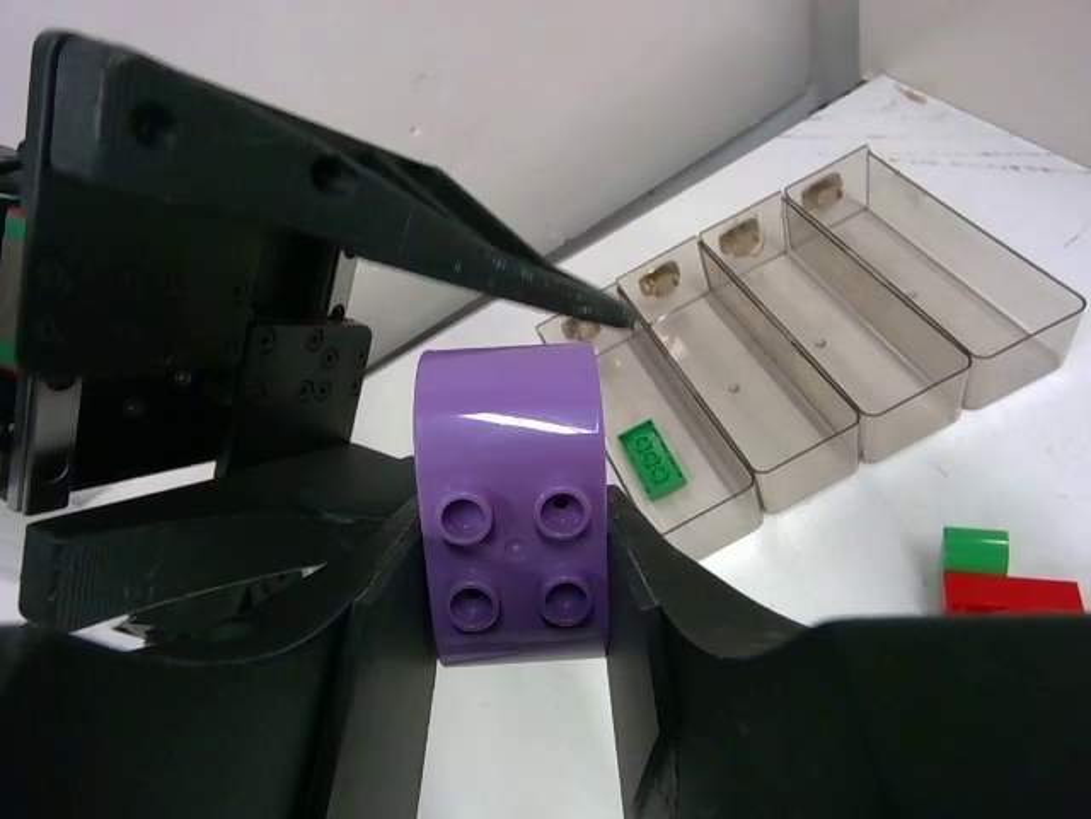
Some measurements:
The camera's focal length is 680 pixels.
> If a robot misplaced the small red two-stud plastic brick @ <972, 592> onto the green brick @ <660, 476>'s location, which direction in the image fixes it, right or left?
Right.
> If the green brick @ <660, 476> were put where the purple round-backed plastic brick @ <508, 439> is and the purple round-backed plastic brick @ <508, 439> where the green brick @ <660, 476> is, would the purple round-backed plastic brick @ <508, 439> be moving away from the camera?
Yes.
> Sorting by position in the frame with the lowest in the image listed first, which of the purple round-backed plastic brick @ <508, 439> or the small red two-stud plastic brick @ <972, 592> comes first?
The small red two-stud plastic brick.
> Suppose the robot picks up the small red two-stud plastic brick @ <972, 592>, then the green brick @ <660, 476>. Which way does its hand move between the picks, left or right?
Left.
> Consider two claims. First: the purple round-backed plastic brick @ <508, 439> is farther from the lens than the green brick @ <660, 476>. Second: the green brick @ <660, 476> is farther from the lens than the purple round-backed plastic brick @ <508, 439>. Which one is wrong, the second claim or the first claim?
The first claim.
